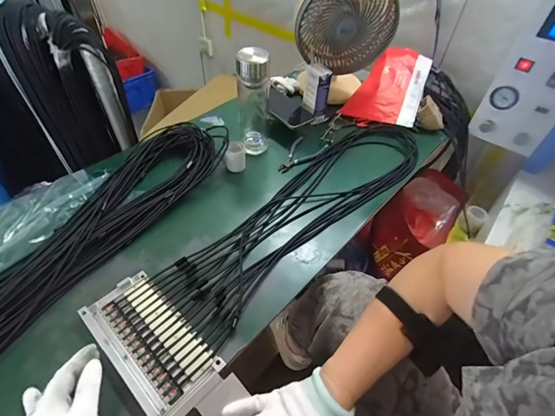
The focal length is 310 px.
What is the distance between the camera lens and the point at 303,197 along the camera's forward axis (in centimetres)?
61.5

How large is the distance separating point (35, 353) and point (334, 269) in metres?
0.67

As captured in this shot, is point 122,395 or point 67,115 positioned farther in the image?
point 67,115

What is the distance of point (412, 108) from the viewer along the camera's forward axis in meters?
0.76

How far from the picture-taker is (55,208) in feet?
1.78

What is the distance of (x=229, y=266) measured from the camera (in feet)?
1.62

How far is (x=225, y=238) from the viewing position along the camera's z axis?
54.8 cm

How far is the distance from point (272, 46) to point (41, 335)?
1.44 metres

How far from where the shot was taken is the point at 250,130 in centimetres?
72.7

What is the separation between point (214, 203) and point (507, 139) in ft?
2.40

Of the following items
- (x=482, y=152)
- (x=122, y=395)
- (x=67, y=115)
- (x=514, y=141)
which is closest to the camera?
(x=122, y=395)

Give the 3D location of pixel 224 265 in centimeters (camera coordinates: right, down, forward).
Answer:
(-8.4, 9.0, 49.5)

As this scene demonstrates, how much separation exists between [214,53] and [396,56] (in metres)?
1.13

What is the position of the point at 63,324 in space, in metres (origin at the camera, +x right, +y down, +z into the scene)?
(-0.301, 0.164, 0.442)

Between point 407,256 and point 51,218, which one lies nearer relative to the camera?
point 51,218

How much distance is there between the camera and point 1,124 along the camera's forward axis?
0.74 metres

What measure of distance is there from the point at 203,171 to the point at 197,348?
34.5cm

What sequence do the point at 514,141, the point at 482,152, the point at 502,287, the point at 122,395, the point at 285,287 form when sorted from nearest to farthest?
1. the point at 502,287
2. the point at 122,395
3. the point at 285,287
4. the point at 514,141
5. the point at 482,152

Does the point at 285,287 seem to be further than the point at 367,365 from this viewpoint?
Yes

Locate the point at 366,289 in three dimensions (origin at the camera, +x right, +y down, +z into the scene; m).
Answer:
(0.134, 0.122, 0.471)

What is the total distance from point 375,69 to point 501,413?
31.22 inches

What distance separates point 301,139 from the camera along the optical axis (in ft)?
2.35

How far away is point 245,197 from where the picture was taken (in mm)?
631
